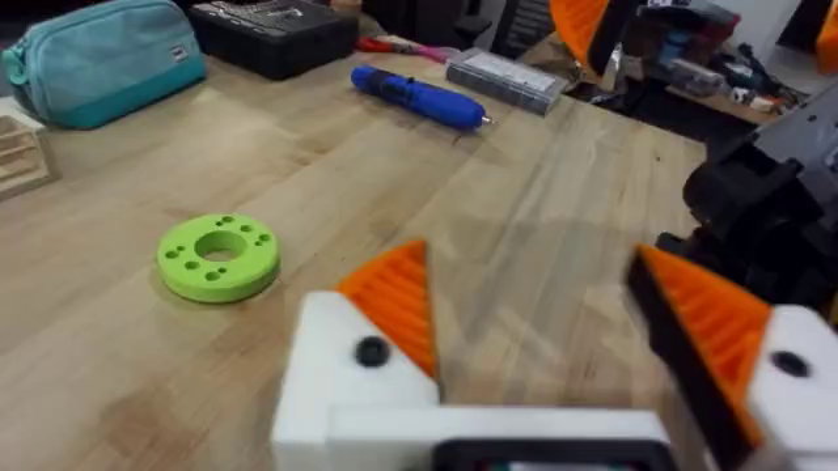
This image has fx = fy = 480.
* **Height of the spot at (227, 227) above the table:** 21 mm.
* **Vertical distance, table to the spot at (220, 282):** 20 mm.
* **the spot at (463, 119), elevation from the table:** 23 mm.
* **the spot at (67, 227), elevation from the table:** 0 mm.
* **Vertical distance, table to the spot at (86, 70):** 53 mm.
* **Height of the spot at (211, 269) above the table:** 21 mm.
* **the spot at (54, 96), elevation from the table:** 38 mm.
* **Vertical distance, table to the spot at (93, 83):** 42 mm.
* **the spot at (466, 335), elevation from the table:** 0 mm.
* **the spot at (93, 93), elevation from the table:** 34 mm.
